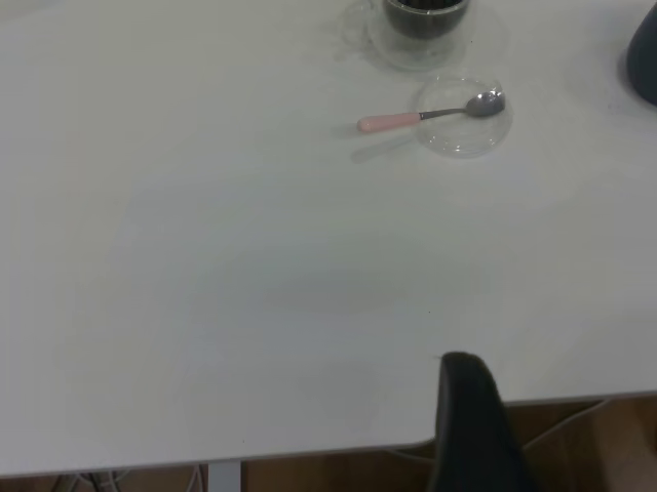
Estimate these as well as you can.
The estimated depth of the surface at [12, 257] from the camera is 516 mm.
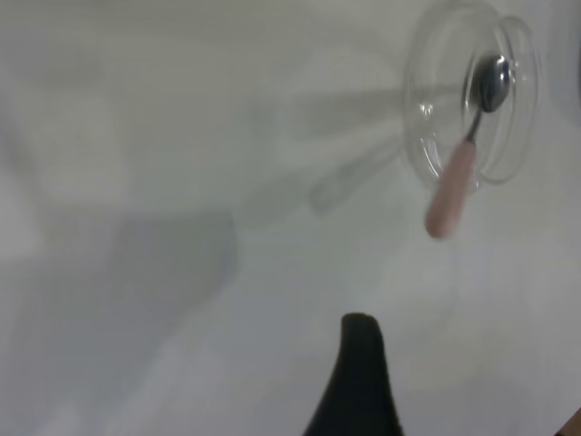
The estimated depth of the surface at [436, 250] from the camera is 297 mm.
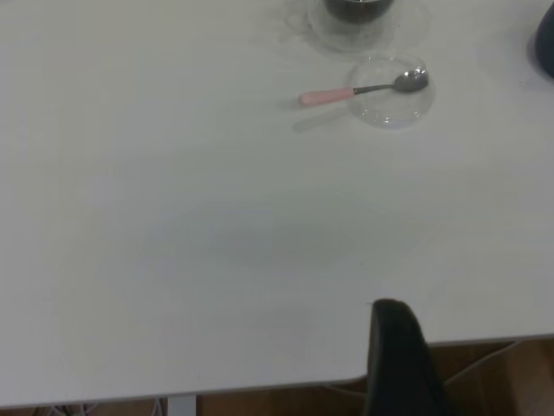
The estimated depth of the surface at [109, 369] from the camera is 456 mm.
